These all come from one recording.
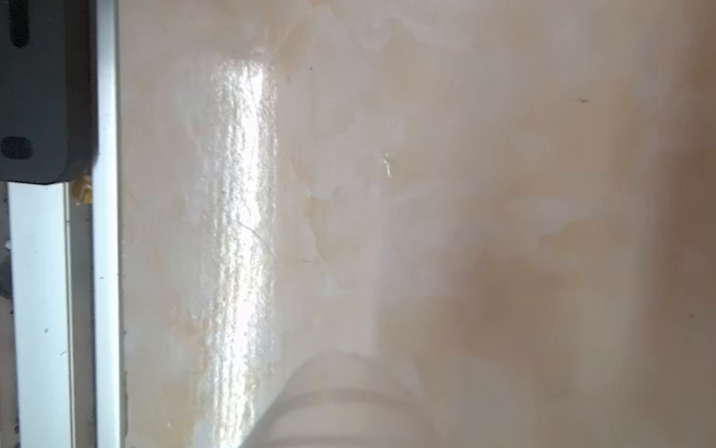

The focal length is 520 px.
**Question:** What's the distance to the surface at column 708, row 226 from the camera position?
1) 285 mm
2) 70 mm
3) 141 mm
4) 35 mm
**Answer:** 3)

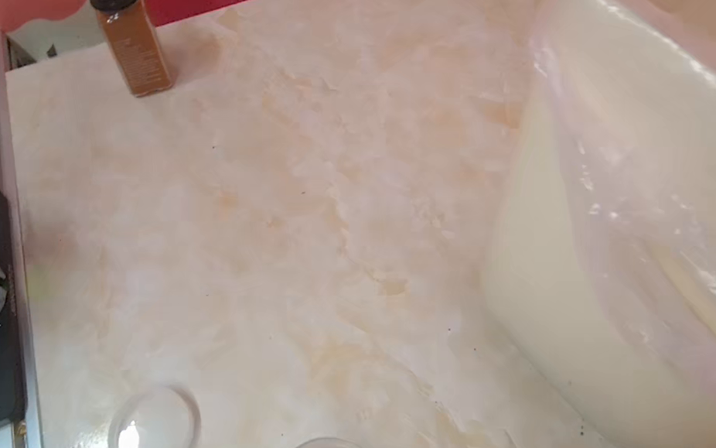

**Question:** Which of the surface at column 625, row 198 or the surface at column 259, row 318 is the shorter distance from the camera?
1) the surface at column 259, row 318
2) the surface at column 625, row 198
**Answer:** 2)

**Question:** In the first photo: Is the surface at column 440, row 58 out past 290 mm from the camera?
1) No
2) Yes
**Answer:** 1)

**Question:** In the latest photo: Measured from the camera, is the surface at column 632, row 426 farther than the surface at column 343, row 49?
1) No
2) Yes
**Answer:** 1)

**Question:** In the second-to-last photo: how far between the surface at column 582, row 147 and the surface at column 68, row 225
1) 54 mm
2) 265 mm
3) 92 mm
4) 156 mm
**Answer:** 4)

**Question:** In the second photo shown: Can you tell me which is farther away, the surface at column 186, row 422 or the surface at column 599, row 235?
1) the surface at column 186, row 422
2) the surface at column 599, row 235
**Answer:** 1)

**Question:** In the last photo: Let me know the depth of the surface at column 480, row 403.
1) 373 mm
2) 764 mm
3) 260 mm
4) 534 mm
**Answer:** 1)

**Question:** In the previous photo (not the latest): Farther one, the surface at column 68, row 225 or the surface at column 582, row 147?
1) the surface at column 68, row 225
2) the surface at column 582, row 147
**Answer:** 1)

